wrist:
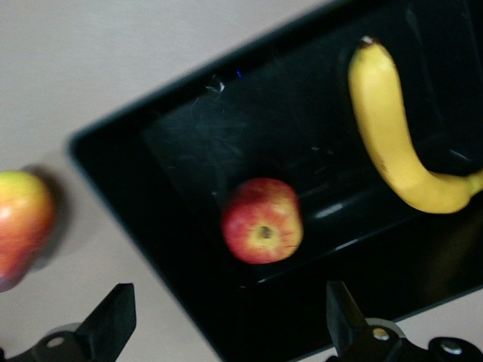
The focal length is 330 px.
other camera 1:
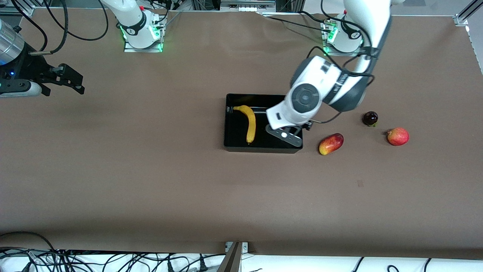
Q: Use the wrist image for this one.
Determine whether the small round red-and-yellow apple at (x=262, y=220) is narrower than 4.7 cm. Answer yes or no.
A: No
